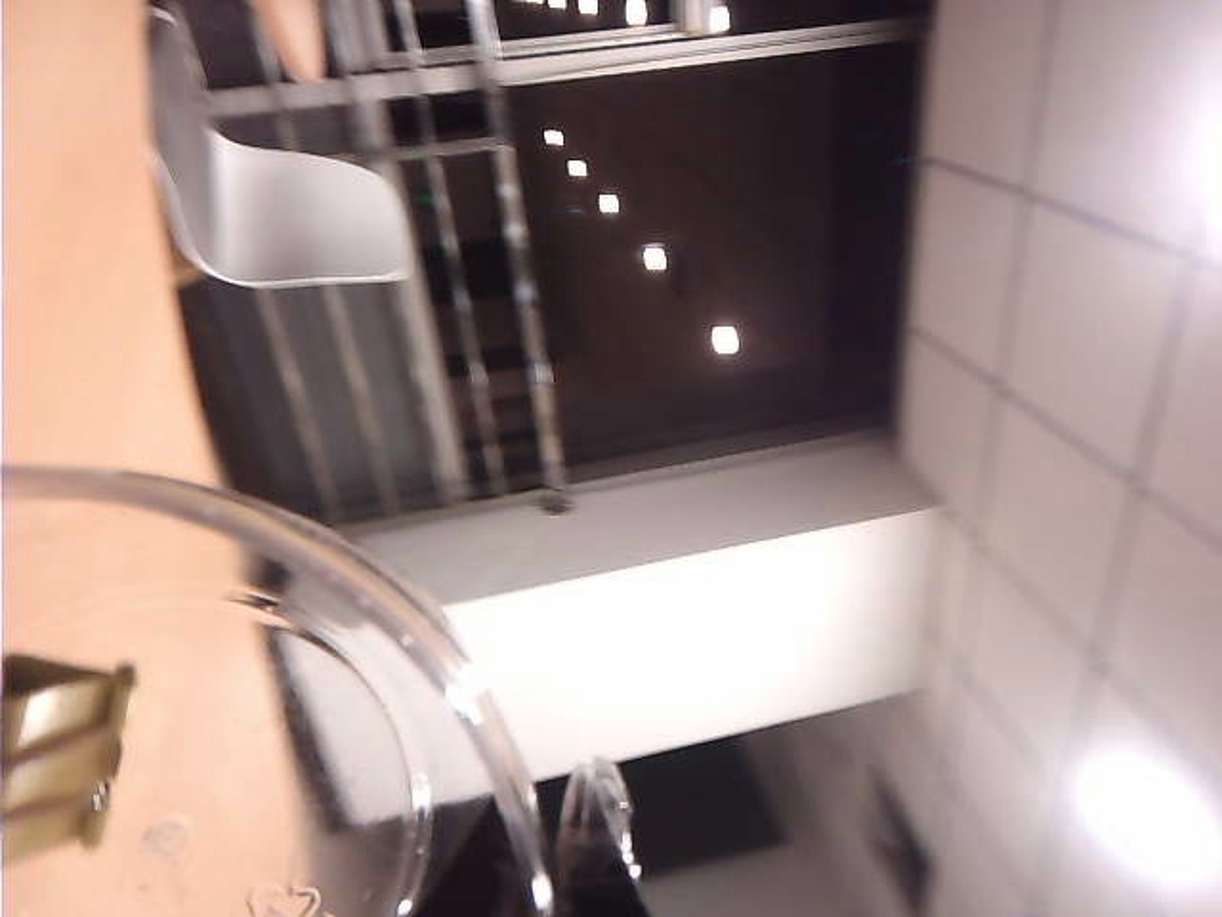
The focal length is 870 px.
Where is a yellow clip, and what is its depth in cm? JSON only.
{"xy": [58, 755], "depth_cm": 13.4}
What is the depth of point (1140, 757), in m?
2.24
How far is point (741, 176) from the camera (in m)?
3.10
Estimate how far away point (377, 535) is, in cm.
336.3
